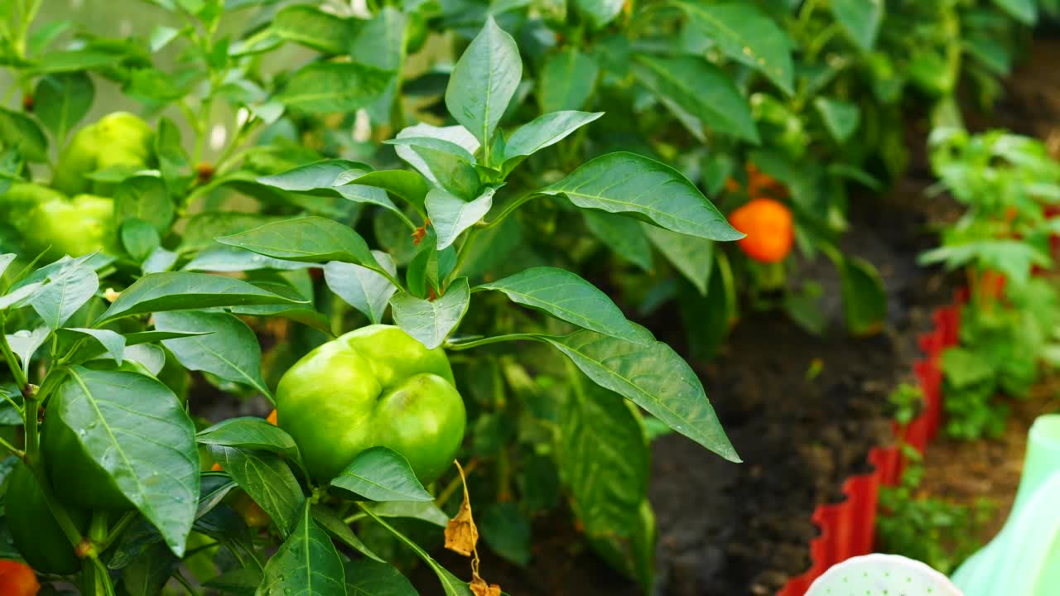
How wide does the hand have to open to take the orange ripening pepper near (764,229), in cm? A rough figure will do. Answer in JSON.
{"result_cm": 6}
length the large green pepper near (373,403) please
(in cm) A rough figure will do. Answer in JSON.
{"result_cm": 8}
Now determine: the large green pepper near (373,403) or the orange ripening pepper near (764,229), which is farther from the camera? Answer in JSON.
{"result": "orange ripening pepper"}
